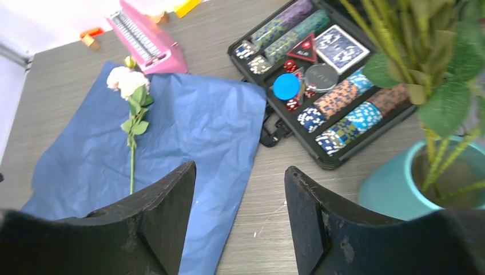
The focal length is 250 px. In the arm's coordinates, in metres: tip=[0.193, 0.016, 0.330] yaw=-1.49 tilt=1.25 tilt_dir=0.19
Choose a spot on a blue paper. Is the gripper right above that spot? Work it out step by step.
Blue paper: at (204, 117)
Spot straight below the gripper: (296, 208)
Gap right in the picture ≈ -0.170 m
Gap up in the picture ≈ 0.179 m
Picture right, in the arm's axes = (cos(yaw), sin(yaw)) = (cos(-1.49), sin(-1.49)) = (0.081, -0.997)
Picture up, in the arm's axes = (-sin(yaw), cos(yaw)) = (0.997, 0.081)
Move = gap right × picture right + gap up × picture up = -0.170 × (0.081, -0.997) + 0.179 × (0.997, 0.081) = (0.165, 0.184) m
Goal = tip + move = (0.193, 0.016) + (0.165, 0.184) = (0.358, 0.200) m
Distance to move = √(0.165² + 0.184²) = 0.247 m
Lined up (within 0.02 m)? 0.247 ≥ 0.02, so no
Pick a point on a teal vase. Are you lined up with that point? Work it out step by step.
Teal vase: at (391, 196)
Spot straight below the gripper: (296, 208)
Gap right in the picture ≈ 0.116 m
Gap up in the picture ≈ -0.003 m
Picture right, in the arm's axes = (cos(yaw), sin(yaw)) = (cos(-1.49), sin(-1.49)) = (0.081, -0.997)
Picture up, in the arm's axes = (-sin(yaw), cos(yaw)) = (0.997, 0.081)
Move = gap right × picture right + gap up × picture up = 0.116 × (0.081, -0.997) + (-0.003) × (0.997, 0.081) = (0.006, -0.116) m
Goal = tip + move = (0.193, 0.016) + (0.006, -0.116) = (0.199, -0.100) m
Distance to move = √(0.006² + (-0.116)²) = 0.116 m
Lined up (within 0.02 m)? 0.116 ≥ 0.02, so no
